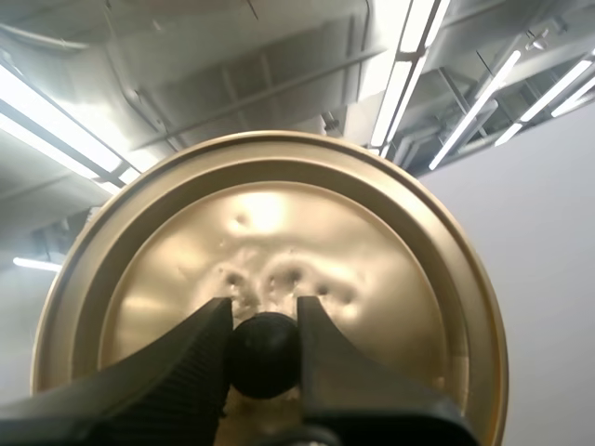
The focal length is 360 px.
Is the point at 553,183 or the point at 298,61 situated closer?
the point at 553,183

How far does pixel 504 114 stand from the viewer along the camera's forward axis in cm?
493.9

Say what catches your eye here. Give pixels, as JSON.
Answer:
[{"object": "gold lid", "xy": [280, 269]}]

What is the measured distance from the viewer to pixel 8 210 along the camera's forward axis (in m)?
2.42

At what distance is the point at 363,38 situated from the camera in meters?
2.17

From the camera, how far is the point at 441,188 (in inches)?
19.39

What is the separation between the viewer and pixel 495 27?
8.647ft

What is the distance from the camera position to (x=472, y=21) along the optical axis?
96.59 inches

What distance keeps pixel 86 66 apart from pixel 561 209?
2.23m

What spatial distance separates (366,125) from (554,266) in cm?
349.7

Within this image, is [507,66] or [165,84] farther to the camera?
[507,66]

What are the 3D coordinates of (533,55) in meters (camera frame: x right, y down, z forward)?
(2.250, -1.640, 3.517)

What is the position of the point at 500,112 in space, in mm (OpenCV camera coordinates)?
(2692, -1497, 4917)

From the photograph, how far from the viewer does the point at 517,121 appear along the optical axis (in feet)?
16.09

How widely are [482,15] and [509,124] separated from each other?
309.2 cm

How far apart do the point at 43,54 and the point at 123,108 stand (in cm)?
48.1

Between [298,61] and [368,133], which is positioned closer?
[298,61]

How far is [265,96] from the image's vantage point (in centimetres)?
236.2
